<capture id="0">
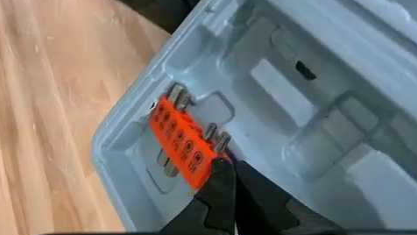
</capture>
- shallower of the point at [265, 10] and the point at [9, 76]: The point at [265, 10]
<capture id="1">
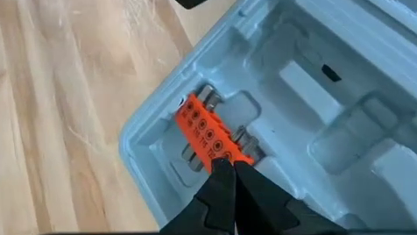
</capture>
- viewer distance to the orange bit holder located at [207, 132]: 0.136 m
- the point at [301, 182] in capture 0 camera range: 0.113 m
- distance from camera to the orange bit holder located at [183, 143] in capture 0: 0.121 m
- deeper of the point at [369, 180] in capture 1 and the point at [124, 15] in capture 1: The point at [124, 15] in capture 1
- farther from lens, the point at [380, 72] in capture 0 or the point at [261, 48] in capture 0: The point at [261, 48] in capture 0
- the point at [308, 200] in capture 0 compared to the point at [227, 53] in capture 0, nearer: The point at [308, 200] in capture 0
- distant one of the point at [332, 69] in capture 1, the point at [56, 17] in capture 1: The point at [56, 17] in capture 1
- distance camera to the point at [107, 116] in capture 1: 0.200 m
